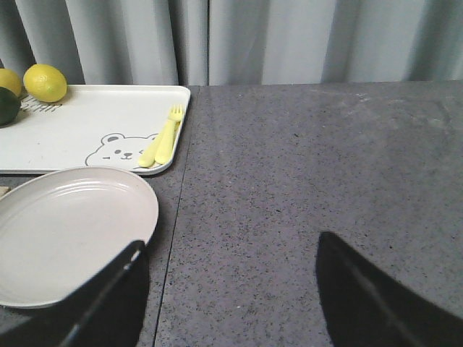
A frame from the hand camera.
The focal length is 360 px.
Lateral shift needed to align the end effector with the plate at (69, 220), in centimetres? left: 19.4 cm
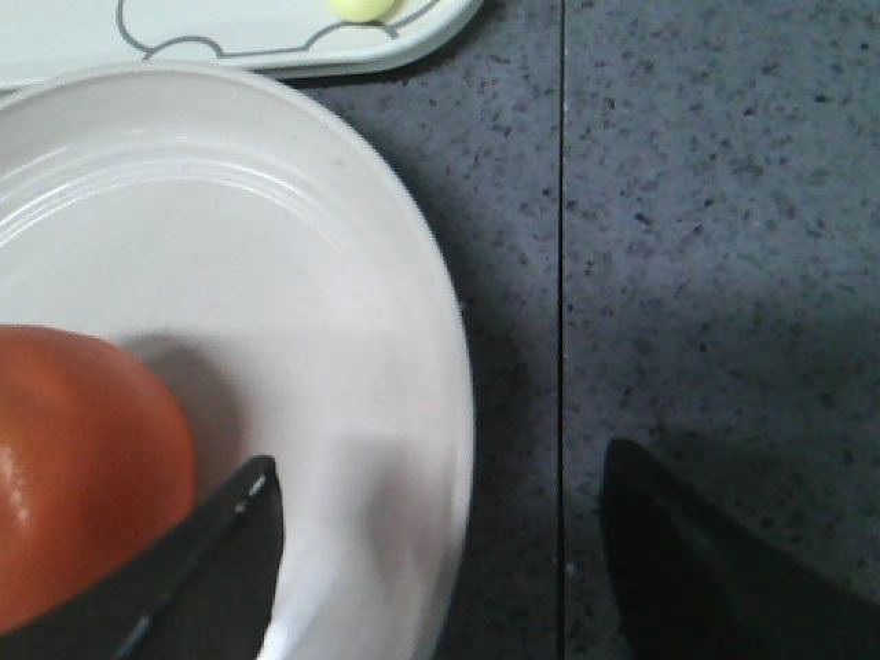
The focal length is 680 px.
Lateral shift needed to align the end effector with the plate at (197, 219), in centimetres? left: 6.8 cm
